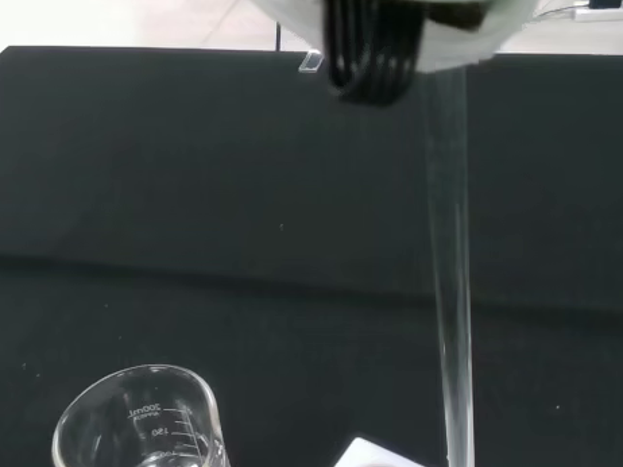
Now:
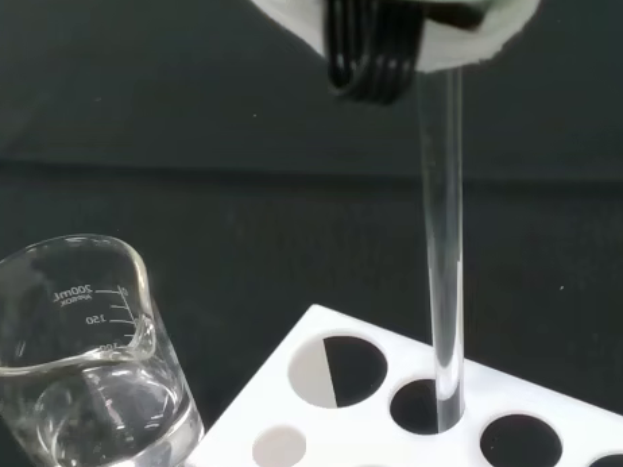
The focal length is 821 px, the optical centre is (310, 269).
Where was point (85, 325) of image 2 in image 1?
[151, 437]
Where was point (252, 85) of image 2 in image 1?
[278, 195]
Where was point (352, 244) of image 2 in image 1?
[372, 356]
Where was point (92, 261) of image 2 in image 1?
[163, 386]
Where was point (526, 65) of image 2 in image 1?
[524, 189]
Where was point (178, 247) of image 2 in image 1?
[216, 351]
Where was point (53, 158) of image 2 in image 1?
[98, 258]
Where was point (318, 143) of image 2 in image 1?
[339, 255]
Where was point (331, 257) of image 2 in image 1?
[353, 367]
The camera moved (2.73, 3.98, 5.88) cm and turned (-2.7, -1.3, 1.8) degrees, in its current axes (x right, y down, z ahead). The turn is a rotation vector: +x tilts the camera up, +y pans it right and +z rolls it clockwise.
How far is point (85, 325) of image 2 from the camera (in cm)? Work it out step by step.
Match in image 1: (151, 437)
Lens distortion: small
Without the rotation = (151, 437) rotated by (2.7, 1.3, -1.8) degrees = (176, 401)
Parallax in x = 176 − 85 = 91 px
Pixels from centre = 176 − 310 = -134 px
Depth = (focal length × move right − pixels from centre × move ahead) / parallax = (821 × 2.73 − (-134) × 5.88) / 91 = (2241.33 − (-787.92)) / 91 = 3029.25 / 91 = 33.3 cm
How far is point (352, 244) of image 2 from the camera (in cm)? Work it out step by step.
Match in image 1: (372, 356)
Lens distortion: small
Without the rotation = (372, 356) rotated by (2.7, 1.3, -1.8) degrees = (393, 315)
Parallax in y = 315 − 244 = 71 px
Pixels from centre = 315 − 269 = 46 px
Depth = (focal length × move down − pixels from centre × move ahead) / parallax = (821 × 3.98 − 46 × 5.88) / 71 = (3267.58 − 270.48) / 71 = 2997.1 / 71 = 42.2 cm
